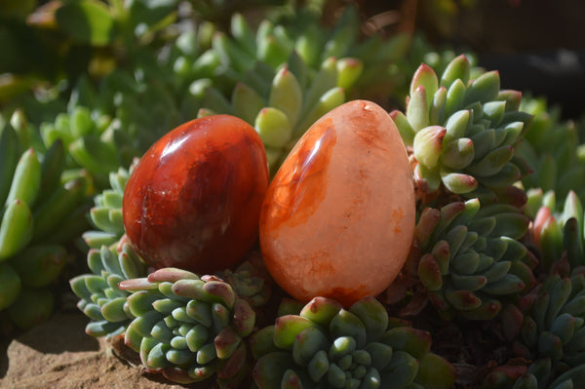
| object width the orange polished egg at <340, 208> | 0.043m |
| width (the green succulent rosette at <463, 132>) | 0.047m |
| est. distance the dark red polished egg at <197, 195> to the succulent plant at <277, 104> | 0.068m |
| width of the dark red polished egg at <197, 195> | 0.040m |
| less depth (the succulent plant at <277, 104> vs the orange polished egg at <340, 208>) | the orange polished egg |
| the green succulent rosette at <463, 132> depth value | 0.274m |
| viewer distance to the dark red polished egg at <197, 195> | 0.259m |
